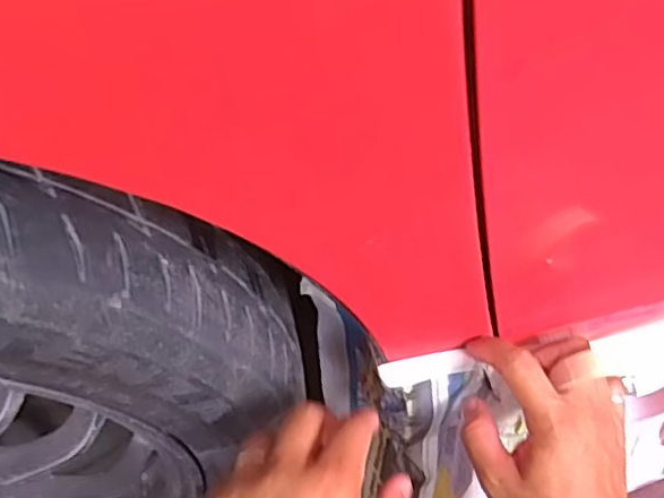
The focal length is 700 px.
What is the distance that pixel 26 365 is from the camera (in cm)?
34.1

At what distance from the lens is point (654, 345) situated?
0.53m

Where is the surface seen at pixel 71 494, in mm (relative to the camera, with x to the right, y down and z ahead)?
(-189, 180, 508)

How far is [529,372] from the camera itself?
16.01 inches

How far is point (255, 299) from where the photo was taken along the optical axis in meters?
0.43

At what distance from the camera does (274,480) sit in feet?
1.07

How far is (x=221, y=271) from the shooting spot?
40.9 centimetres

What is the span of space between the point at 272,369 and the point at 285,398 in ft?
0.10

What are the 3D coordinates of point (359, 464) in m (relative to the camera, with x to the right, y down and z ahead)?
(0.014, 0.107, 0.336)

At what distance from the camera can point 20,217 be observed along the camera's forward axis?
322mm

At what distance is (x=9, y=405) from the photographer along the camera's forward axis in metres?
0.40

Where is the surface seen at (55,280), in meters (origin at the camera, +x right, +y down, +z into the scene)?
(-0.121, 0.016, 0.323)

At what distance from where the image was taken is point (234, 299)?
409mm
